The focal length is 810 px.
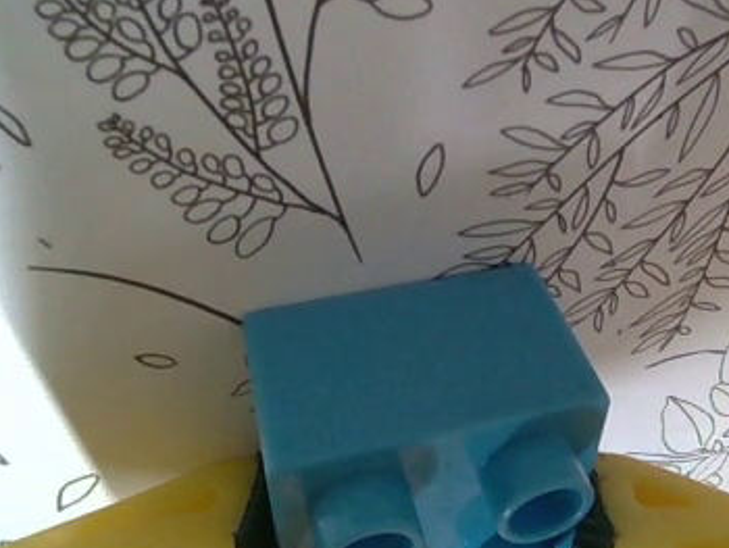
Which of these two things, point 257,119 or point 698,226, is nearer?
point 257,119

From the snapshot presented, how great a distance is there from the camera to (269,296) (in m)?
0.082

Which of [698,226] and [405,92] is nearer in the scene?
[405,92]

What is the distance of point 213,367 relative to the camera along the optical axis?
87mm

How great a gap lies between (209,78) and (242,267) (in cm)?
2.1

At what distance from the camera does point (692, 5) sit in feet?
0.231

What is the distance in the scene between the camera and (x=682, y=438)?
0.121 metres

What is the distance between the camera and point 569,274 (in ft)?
0.297

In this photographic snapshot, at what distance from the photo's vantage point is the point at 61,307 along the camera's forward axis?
77mm

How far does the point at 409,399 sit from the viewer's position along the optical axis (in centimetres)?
7.5

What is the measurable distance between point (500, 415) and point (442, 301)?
0.015 metres

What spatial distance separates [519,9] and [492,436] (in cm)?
3.8

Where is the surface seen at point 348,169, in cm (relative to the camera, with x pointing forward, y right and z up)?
(7.4, -0.1, 1.0)

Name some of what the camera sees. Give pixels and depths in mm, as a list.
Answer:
- glossy blue studded brick [419,394]: 75 mm

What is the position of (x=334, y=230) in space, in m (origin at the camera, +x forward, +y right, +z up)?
(0.078, -0.003, 0.004)

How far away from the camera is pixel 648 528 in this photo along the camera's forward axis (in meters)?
0.073

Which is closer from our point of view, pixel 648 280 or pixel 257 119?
pixel 257 119
